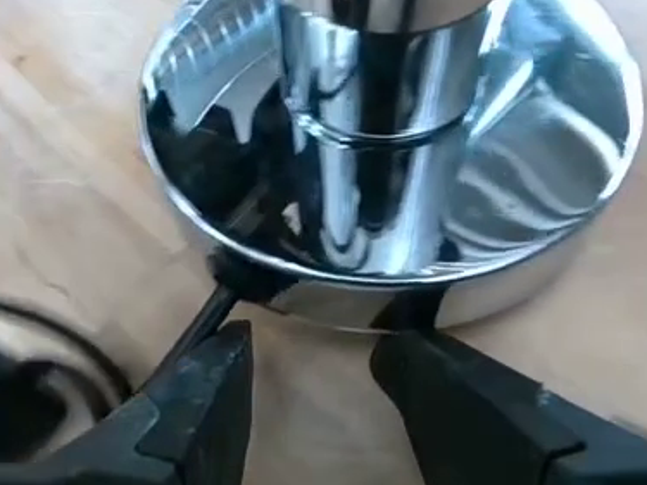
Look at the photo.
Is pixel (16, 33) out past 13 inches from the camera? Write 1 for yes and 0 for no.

0

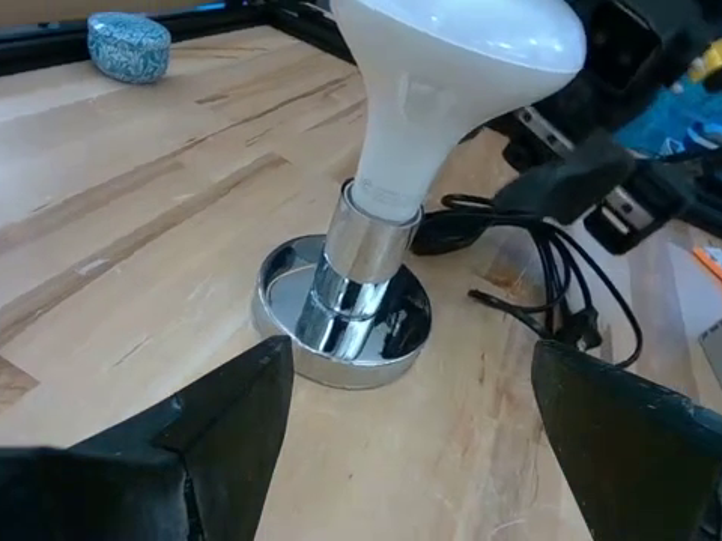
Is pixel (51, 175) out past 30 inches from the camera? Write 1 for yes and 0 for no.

0

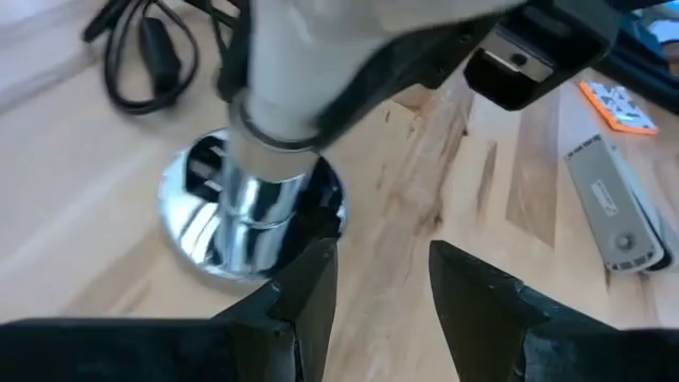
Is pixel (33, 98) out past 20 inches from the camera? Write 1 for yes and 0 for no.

0

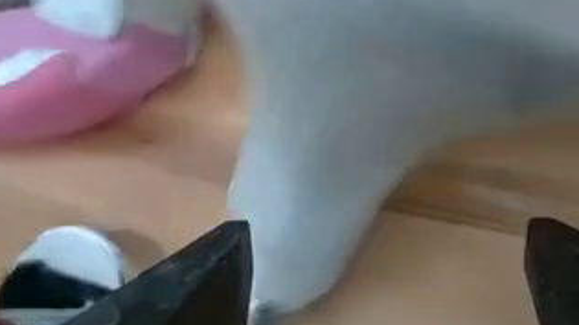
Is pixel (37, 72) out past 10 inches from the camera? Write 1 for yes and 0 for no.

0

